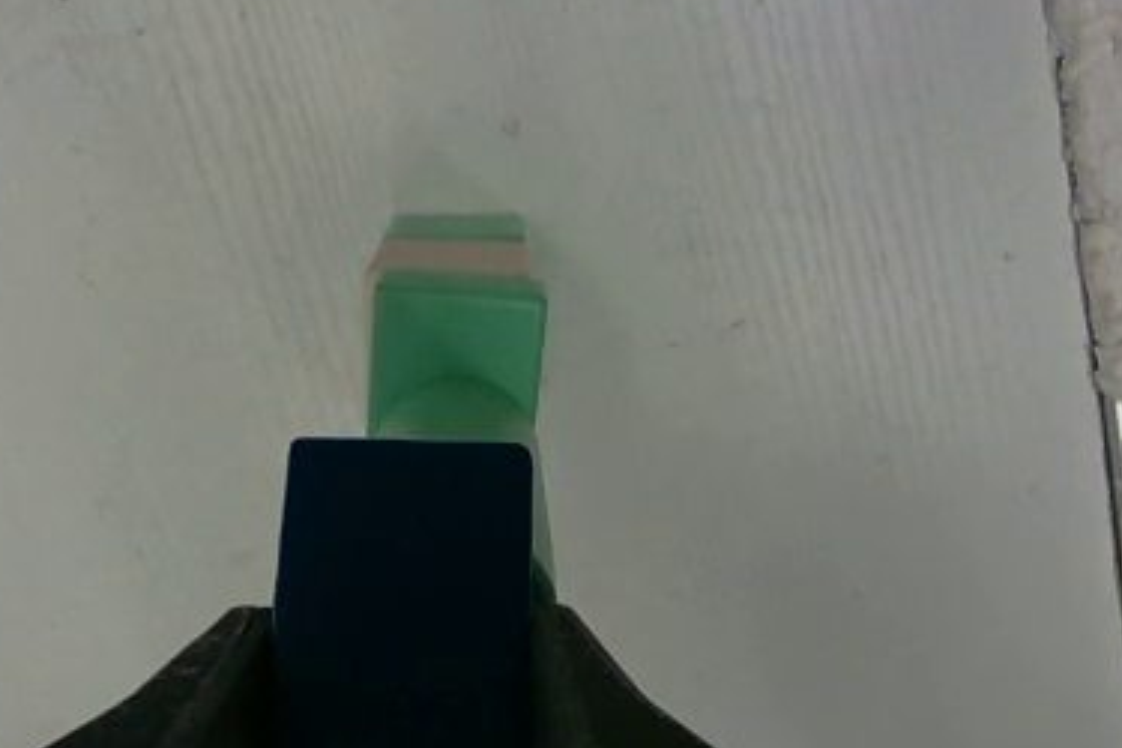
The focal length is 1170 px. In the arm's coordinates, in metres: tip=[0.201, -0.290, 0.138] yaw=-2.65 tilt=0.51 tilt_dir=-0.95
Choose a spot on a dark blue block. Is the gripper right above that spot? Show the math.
Dark blue block: at (405, 587)
Where the gripper would land: (388, 692)
Gap right in the image ≈ 0.002 m
Gap up in the image ≈ 0.016 m
Image right, in the arm's axes = (cos(yaw), sin(yaw)) = (cos(-2.65), sin(-2.65)) = (-0.882, -0.472)
Image up, in the arm's axes = (-sin(yaw), cos(yaw)) = (0.472, -0.882)
Move = gap right × image right + gap up × image up = 0.002 × (-0.882, -0.472) + 0.016 × (0.472, -0.882) = (0.006, -0.015) m
New position = tip + move = (0.201, -0.290) + (0.006, -0.015) = (0.207, -0.305) m
Length of the move = √(0.006² + (-0.015)²) = 0.016 m
Lined up (within 0.02 m)? 0.016 < 0.02, so yes
